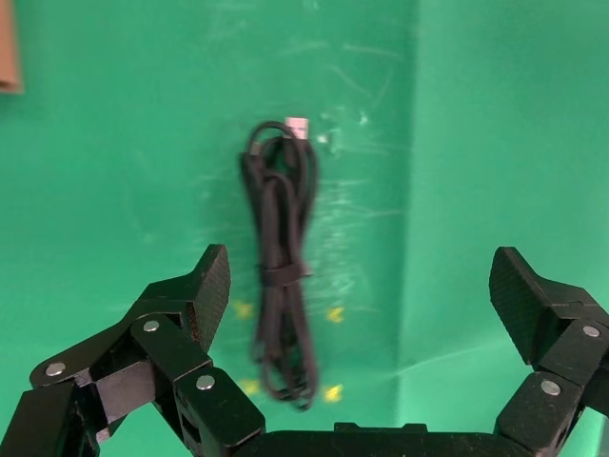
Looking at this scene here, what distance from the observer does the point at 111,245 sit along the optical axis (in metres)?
0.304

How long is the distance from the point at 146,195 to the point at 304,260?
11.7 cm

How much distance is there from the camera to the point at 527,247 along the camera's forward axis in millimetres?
264

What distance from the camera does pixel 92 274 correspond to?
1.018 ft

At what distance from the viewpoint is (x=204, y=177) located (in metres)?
0.284

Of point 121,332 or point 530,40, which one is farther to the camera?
point 530,40

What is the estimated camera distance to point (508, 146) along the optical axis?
0.830 feet

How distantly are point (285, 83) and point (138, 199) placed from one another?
0.420 ft

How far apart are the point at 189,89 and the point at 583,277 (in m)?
0.288

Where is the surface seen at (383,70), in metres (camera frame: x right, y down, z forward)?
(0.050, -0.098, 0.254)

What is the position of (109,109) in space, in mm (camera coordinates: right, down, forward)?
(-127, -78, 283)

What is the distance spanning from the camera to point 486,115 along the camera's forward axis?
0.824 feet

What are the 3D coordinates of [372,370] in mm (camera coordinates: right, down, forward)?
(50, 104, 297)

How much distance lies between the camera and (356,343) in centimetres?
29.4

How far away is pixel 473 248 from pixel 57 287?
29.8 centimetres

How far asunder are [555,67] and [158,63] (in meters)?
0.248

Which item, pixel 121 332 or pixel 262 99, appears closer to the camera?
pixel 121 332

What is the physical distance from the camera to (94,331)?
0.320 m

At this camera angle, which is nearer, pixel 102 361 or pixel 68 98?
pixel 102 361

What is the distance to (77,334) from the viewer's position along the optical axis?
12.69 inches

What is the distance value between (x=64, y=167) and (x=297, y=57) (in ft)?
0.576
